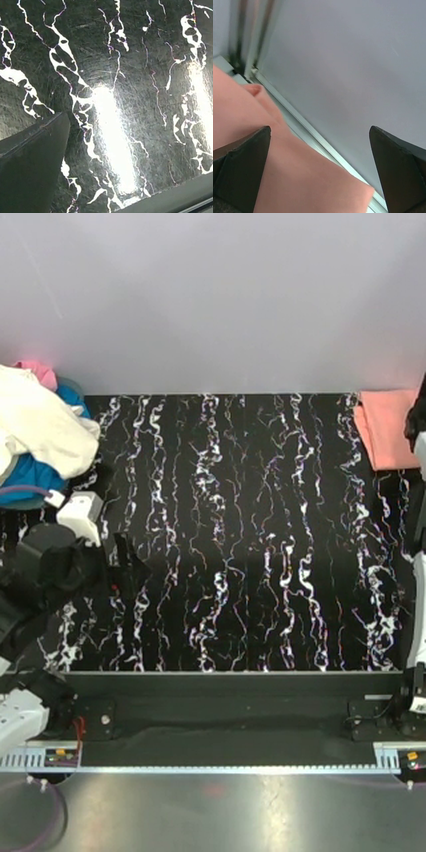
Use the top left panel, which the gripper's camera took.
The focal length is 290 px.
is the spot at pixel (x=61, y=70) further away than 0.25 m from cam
yes
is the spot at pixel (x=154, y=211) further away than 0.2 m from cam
yes
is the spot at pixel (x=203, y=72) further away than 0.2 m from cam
yes
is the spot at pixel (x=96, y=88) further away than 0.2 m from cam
yes
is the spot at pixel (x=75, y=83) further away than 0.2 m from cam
yes
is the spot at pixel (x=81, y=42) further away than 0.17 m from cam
yes
